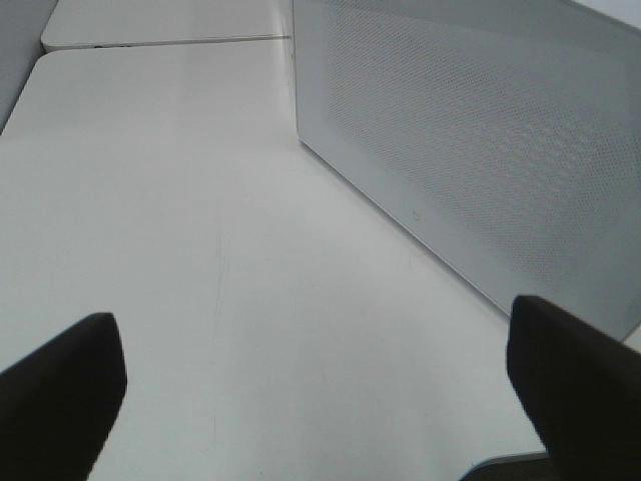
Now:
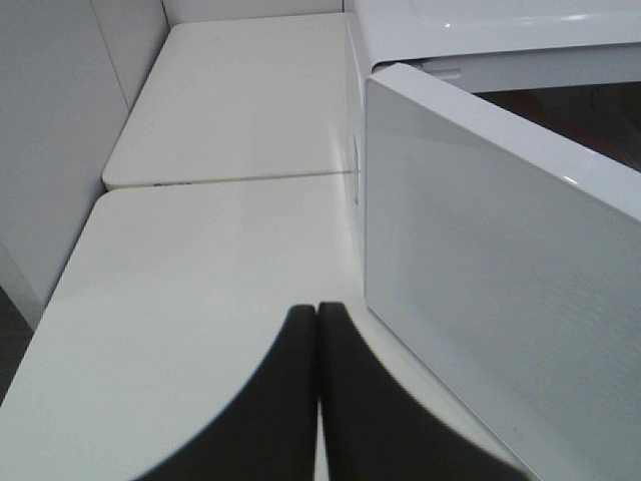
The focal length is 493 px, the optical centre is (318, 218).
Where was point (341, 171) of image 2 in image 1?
[281, 36]
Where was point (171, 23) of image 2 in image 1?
out of view
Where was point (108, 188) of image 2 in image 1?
[47, 50]
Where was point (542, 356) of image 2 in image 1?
[430, 133]
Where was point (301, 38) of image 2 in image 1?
out of view
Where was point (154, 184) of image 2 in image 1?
[95, 46]
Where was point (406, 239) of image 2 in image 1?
[327, 56]
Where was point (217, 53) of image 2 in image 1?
out of view
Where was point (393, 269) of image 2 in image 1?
[318, 92]
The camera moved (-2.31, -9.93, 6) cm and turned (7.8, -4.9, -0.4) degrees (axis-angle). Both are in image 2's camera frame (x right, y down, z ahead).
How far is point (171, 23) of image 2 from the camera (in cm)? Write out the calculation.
Same point in image 1: out of view, so can't triangulate
Depth ~ 113.8 cm
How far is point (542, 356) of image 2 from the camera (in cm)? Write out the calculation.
Same point in image 1: (430, 133)
Lens distortion: small
Without the rotation = (430, 133) rotated by (-7.8, 4.9, 0.4) degrees = (474, 201)
Disparity in y = 201 - 356 = -155 px
Pixels from centre = 201 - 218 = -17 px
Depth = (focal length * move down - pixels from centre * move ahead) / disparity = (493 * (-9.93) - (-17) * 6) / (-155) = (-4895.49 - (-102)) / (-155) = -4793.49 / (-155) = 30.9 cm
